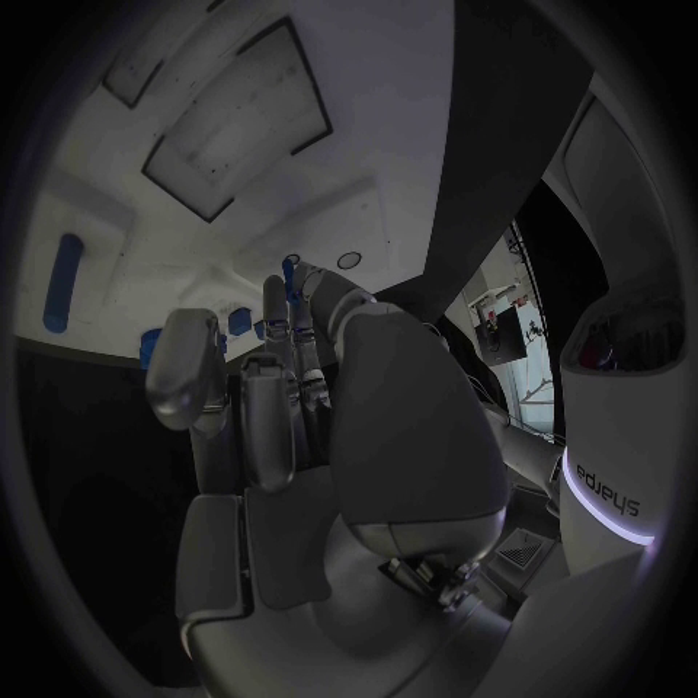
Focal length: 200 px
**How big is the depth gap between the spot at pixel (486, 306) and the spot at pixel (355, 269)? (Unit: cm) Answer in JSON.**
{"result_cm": 120.4}

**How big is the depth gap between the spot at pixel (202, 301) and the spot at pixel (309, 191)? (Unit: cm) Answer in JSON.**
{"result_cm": 5.3}

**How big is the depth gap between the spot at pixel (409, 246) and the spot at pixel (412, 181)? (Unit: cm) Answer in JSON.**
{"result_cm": 7.3}

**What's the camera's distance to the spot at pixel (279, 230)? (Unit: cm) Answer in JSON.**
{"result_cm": 12.1}

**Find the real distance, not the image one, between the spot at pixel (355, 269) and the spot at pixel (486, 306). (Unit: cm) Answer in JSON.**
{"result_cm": 171.3}

